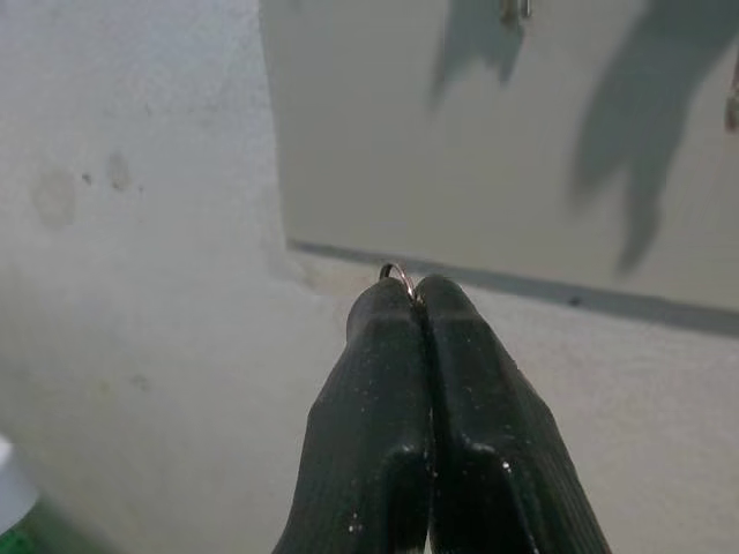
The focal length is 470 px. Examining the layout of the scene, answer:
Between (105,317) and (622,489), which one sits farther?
(105,317)

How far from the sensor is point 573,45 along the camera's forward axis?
0.495 ft

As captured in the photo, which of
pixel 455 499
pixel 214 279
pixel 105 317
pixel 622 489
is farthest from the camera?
pixel 105 317

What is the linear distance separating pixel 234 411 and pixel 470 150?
0.889 feet

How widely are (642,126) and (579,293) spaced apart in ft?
0.214

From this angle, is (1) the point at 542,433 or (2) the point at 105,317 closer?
(1) the point at 542,433

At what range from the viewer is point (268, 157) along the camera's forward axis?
0.242 metres

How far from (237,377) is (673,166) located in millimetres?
291

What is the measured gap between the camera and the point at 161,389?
1.331ft

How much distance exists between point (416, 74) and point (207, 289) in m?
0.204

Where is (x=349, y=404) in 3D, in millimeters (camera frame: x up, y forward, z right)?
(-18, 63, -2)

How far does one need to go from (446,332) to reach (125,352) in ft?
1.364

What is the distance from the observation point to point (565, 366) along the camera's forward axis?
19.8cm

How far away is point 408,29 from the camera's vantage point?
6.96 inches

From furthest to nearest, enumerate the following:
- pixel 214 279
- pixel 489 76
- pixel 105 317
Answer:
1. pixel 105 317
2. pixel 214 279
3. pixel 489 76

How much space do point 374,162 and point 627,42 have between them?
0.103m

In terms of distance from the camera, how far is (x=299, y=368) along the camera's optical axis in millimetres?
294

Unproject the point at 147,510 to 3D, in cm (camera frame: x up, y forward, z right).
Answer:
(-28.0, 53.7, -25.6)

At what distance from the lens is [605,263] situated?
6.77 inches

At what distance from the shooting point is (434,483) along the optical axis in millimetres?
62

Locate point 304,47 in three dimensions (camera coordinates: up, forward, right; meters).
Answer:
(0.098, 0.205, -0.028)

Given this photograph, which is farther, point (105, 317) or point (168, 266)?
point (105, 317)

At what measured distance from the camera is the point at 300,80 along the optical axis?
21.2 centimetres
